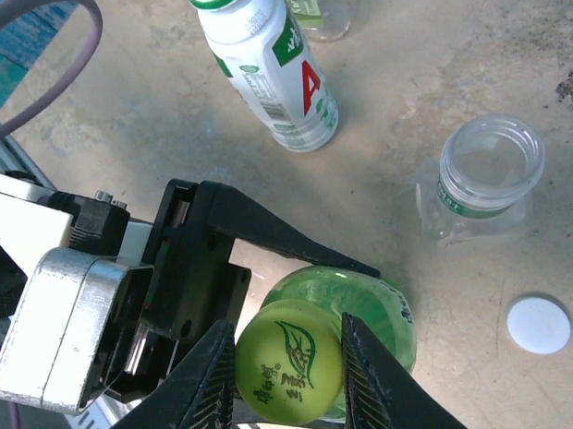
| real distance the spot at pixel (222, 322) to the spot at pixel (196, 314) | 0.087 meters |
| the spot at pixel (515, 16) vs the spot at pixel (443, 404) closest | the spot at pixel (443, 404) |
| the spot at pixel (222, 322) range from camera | 0.087 meters |
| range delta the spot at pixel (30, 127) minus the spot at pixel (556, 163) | 0.210 meters |
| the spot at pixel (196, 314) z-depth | 0.167 meters |
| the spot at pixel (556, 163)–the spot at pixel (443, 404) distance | 0.208 meters |
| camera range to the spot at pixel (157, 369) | 0.165 meters |
